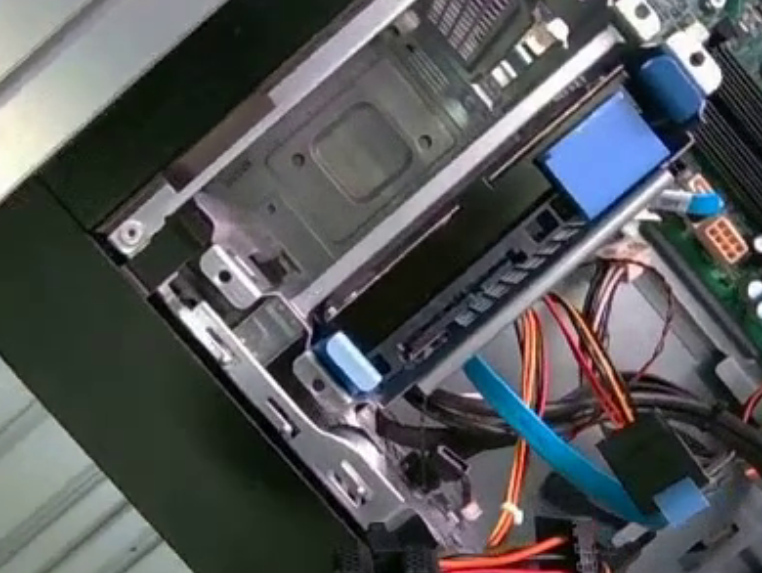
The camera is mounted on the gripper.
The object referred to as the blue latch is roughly 19 mm long.
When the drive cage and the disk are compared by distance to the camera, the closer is the disk.
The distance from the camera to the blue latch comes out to 189 mm.
